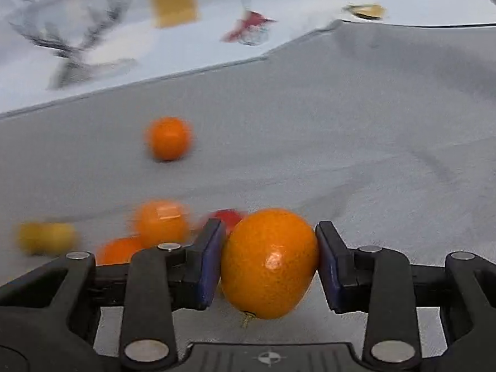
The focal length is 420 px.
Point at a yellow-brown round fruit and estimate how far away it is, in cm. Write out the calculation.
Pixel: (270, 254)
Opposite edges: (225, 244), (310, 280)
Span in the image = √((310 − 225)² + (280 − 244)²) = 92 px
Physical span ≈ 2.8 cm
Depth = focal length × physical span ÷ span in the image = 420 × 2.8 ÷ 92 = 12.8 cm
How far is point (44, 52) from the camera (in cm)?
55.4
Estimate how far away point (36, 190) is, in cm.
33.2
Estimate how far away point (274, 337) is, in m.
0.200
